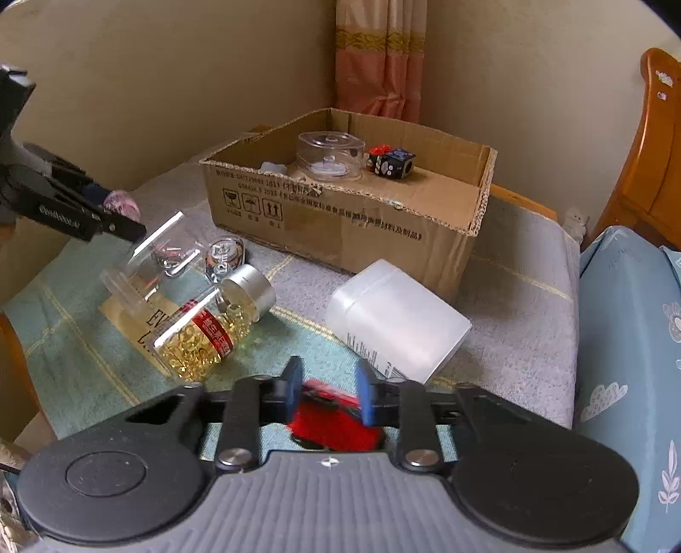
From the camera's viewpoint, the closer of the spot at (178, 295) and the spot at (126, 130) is the spot at (178, 295).
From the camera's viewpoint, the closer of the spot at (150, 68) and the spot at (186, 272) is the spot at (186, 272).
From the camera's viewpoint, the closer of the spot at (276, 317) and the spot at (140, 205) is the spot at (276, 317).
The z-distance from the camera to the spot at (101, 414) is eighteen centimetres.
